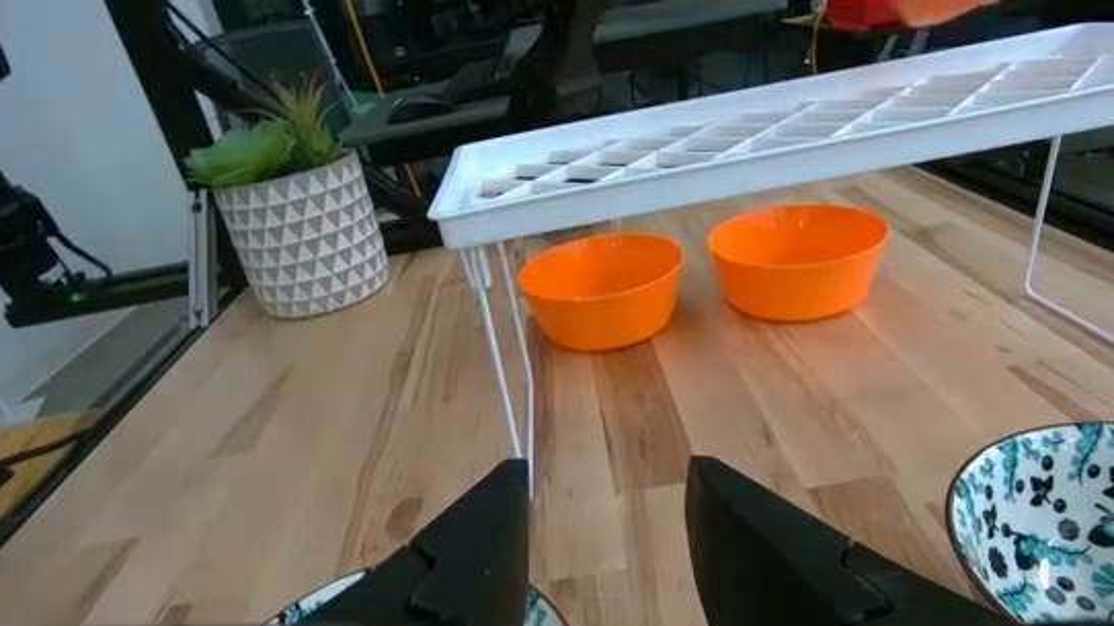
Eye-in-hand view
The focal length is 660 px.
To shove the potted green plant toward the middle of the image, which side of it do you press on, left or right? Return JSON.
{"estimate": "left"}
Swinging the camera right or left: which one points it more at the potted green plant? Return JSON.
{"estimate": "left"}
